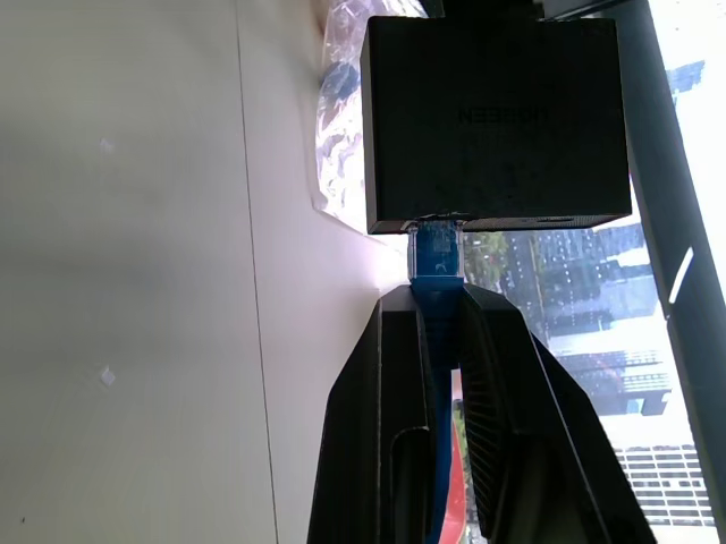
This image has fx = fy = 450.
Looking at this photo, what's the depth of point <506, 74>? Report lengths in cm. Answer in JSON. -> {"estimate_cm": 9.0}
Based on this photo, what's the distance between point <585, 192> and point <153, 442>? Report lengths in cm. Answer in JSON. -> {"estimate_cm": 17.8}
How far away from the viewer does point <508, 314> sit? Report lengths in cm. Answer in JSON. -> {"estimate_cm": 8.0}
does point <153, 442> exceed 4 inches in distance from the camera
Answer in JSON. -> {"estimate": true}
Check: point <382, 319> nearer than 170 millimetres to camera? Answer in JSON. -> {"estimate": true}
